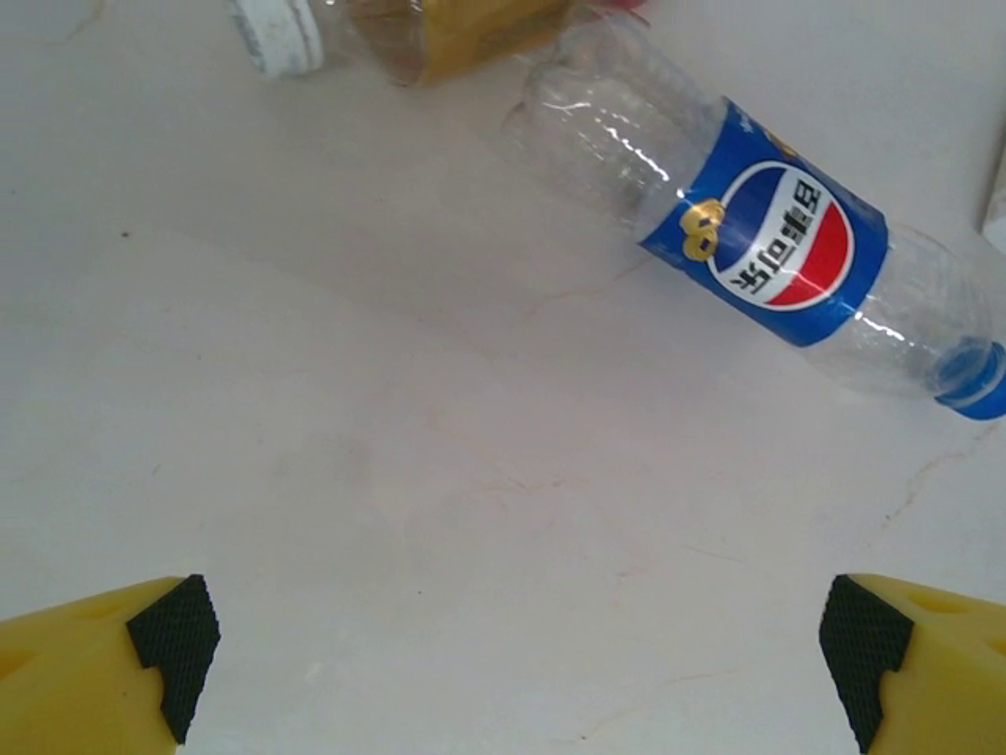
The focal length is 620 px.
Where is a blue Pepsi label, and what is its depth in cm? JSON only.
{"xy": [766, 232], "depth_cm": 20.6}
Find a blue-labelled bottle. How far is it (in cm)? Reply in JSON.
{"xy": [882, 307], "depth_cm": 21.9}
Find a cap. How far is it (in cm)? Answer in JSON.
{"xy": [280, 32], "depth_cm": 17.8}
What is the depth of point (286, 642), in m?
0.196
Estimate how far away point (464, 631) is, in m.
0.211
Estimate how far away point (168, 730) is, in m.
0.084
